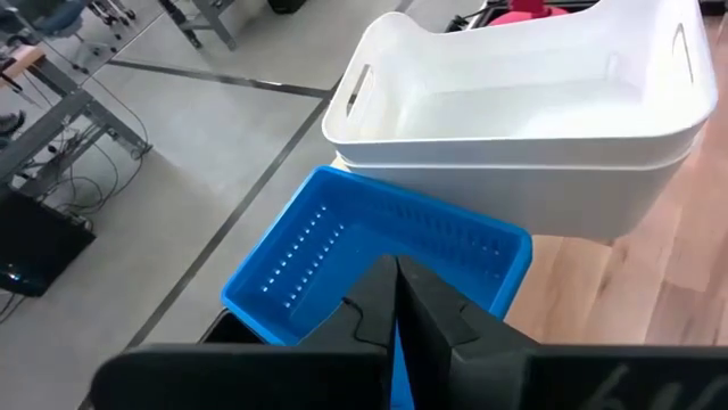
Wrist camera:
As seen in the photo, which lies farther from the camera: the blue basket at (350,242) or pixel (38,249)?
Pixel (38,249).
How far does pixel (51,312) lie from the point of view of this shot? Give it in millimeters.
Approximately 2085 mm.
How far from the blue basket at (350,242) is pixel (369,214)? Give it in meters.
Approximately 0.030 m.
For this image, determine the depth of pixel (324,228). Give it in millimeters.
Approximately 289 mm.
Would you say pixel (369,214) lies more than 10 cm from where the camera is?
Yep.
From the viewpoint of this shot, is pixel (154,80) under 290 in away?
Yep.
